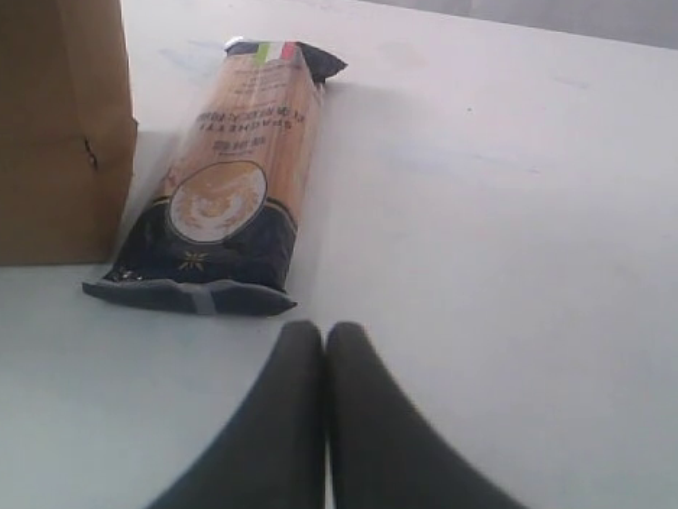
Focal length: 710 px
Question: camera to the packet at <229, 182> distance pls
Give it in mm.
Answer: 387 mm

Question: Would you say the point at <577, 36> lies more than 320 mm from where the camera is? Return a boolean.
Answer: true

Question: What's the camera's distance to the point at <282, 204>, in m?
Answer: 0.376 m

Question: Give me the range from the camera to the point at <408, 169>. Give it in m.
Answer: 0.465 m

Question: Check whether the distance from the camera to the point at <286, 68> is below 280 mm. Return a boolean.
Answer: false

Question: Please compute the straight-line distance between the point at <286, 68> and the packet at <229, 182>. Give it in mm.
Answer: 133 mm

